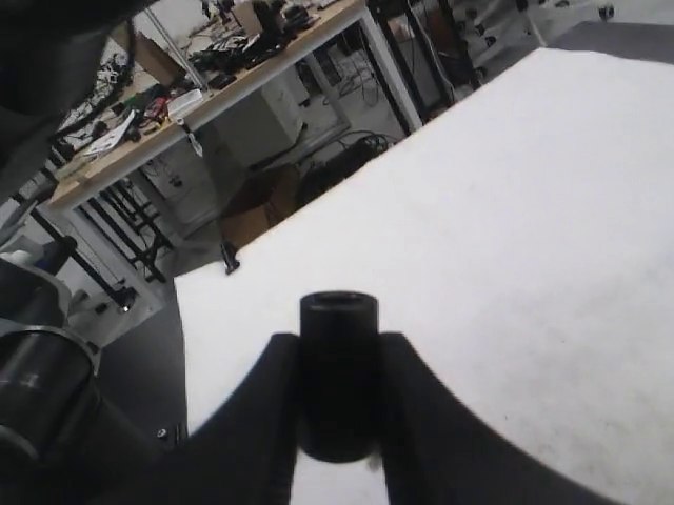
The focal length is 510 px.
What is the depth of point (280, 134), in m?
3.02
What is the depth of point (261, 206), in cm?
212.3
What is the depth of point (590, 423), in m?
0.30
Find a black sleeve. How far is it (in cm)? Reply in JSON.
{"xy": [339, 315], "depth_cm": 10.6}
